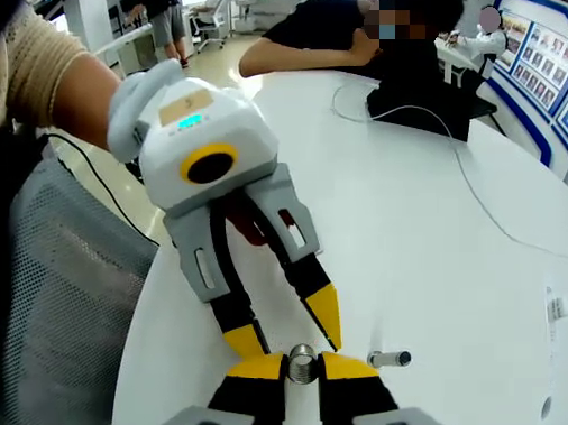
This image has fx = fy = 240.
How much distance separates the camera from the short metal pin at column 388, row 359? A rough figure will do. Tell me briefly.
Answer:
Roughly 138 millimetres.
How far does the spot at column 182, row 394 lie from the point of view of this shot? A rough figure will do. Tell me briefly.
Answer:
Estimated at 151 millimetres.
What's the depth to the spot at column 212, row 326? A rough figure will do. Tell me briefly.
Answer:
Around 190 millimetres.
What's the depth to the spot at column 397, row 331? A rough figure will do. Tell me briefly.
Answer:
185 millimetres or so.
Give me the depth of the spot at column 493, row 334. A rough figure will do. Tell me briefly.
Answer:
Roughly 168 millimetres from the viewpoint.
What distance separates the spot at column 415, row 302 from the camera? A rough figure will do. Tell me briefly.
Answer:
Estimated at 201 millimetres.
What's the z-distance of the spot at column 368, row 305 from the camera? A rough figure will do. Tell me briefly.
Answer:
Its depth is about 201 millimetres.
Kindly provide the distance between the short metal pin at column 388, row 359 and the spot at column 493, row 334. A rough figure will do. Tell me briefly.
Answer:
Somewhere around 176 millimetres.
